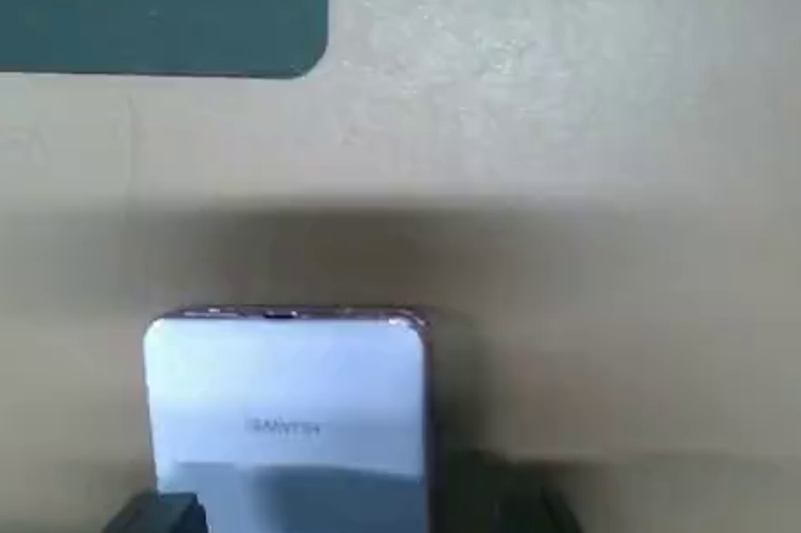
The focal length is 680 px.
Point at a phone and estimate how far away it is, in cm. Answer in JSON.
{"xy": [289, 412], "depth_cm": 17.1}
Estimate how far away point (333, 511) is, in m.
0.176
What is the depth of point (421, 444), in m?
0.170
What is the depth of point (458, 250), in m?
0.179
